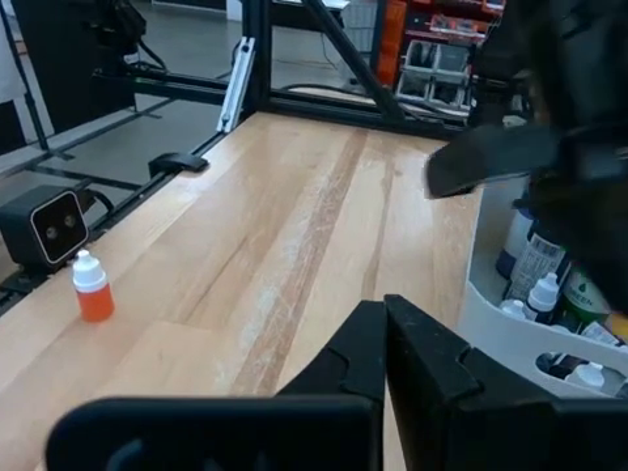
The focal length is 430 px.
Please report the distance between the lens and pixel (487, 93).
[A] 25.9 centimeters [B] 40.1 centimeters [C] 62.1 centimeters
[C]
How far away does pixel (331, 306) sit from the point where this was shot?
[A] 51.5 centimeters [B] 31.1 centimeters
[B]
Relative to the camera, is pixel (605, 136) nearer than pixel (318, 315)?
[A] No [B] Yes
[B]
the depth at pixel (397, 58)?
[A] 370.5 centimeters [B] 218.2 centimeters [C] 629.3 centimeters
[B]
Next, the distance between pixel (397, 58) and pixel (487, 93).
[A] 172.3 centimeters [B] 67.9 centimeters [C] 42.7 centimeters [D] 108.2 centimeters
[A]
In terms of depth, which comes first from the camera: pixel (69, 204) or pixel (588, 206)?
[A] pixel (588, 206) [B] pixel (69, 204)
[A]
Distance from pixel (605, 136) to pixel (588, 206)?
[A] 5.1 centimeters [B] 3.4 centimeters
[B]
